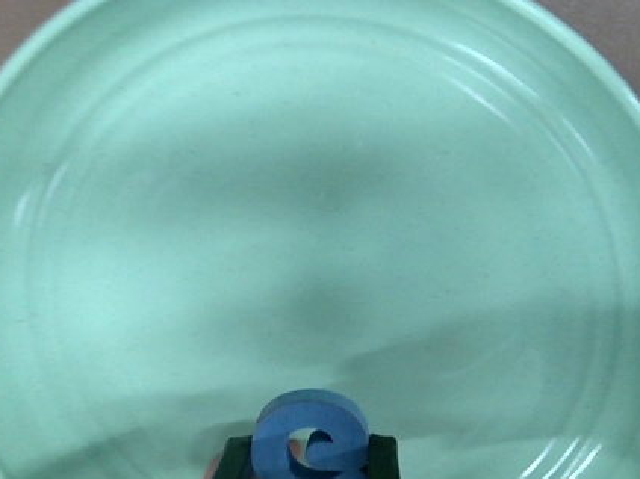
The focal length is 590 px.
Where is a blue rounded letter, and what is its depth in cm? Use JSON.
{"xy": [310, 449], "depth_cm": 14.8}
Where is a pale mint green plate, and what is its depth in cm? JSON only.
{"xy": [316, 163], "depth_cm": 15.8}
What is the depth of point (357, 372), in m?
0.174
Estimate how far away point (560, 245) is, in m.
0.157
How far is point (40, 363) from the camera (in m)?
0.174
